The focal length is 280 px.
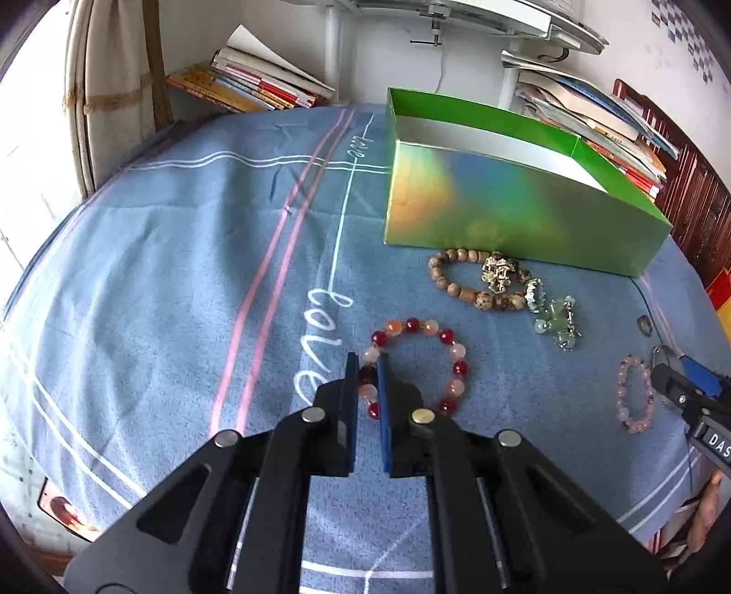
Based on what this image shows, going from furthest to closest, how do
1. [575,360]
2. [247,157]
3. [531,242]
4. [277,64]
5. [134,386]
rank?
1. [277,64]
2. [247,157]
3. [531,242]
4. [575,360]
5. [134,386]

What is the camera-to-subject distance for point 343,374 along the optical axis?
0.420ft

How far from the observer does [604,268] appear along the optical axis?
18.5 cm

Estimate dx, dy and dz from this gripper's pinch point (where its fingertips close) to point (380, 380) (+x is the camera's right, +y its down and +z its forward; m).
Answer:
(0.006, 0.000, -0.027)

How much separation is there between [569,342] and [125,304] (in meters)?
0.294

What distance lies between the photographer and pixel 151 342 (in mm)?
128

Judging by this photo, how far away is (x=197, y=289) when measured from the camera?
0.507ft

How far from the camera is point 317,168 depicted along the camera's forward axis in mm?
259

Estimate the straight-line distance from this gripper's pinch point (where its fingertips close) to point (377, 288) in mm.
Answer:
49

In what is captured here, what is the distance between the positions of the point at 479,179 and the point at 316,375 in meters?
0.136

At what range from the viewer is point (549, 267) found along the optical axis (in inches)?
7.33

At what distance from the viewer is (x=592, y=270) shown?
0.189 meters

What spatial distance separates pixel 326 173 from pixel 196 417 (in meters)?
0.230

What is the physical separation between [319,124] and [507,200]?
1.042ft

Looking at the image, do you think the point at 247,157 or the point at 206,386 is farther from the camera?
the point at 247,157

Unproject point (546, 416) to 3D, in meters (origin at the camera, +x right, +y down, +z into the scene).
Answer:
(0.095, 0.066, 0.113)

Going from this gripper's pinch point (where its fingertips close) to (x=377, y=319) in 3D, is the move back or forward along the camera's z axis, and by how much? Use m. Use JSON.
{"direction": "forward", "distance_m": 0.020}

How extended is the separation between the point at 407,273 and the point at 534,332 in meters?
0.089

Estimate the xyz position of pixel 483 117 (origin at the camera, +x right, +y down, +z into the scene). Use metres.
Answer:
(0.143, -0.209, 0.273)

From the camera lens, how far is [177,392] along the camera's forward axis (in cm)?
11.2

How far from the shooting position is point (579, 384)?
124 millimetres

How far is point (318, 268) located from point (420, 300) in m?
0.065

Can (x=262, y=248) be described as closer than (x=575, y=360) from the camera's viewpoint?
No

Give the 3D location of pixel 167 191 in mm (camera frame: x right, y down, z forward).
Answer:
(-214, -106, 236)

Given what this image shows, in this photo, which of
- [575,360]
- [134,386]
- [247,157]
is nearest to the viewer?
[134,386]

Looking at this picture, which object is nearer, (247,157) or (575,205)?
(575,205)

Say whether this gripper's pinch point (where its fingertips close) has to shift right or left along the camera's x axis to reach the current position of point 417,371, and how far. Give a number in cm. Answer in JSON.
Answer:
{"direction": "right", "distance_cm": 2.6}
